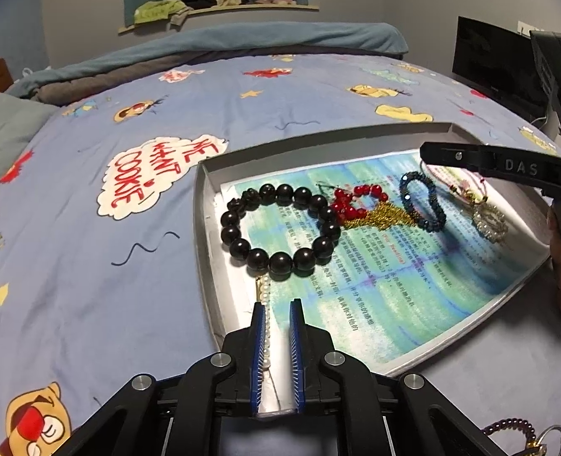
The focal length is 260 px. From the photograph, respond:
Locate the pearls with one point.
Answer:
[264, 305]

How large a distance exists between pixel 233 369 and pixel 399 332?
0.099 meters

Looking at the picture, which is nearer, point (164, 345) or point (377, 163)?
point (164, 345)

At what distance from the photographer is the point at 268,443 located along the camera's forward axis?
0.287ft

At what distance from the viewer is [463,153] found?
13.0 centimetres

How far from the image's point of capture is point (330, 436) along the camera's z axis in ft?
0.292

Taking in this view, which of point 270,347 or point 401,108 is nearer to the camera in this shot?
point 270,347

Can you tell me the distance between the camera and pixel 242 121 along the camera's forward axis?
33.5 cm

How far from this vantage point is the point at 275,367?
11.2cm

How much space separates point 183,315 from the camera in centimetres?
13.7

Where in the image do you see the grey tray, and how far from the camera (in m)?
(204, 240), 0.153 m

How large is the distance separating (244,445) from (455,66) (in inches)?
78.09

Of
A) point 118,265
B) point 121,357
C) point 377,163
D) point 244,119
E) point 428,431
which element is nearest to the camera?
point 428,431

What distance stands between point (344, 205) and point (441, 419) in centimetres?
16.2

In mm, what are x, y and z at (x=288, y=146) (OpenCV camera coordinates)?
(7, -72, 221)

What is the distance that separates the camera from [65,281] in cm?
14.9

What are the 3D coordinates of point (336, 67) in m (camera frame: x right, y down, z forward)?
(0.165, -0.479, 0.649)

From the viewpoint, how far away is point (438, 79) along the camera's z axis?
2.169 ft

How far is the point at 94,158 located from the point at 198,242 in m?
0.290
